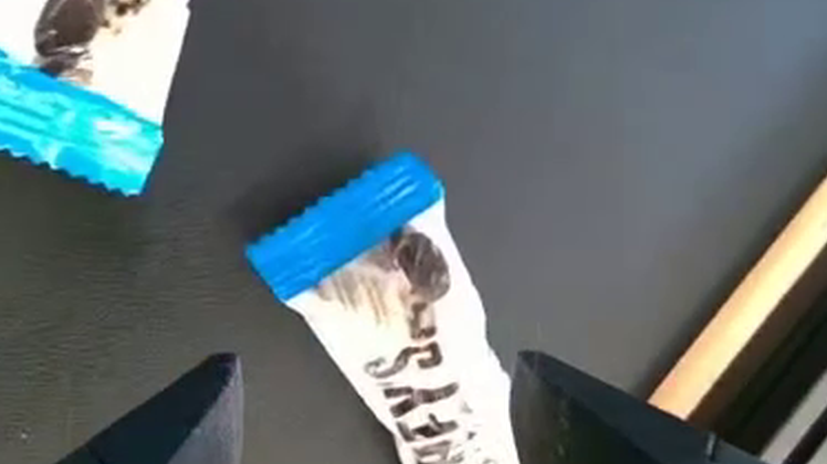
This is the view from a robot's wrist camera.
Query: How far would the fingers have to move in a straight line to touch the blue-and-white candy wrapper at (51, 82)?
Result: 6.5 centimeters.
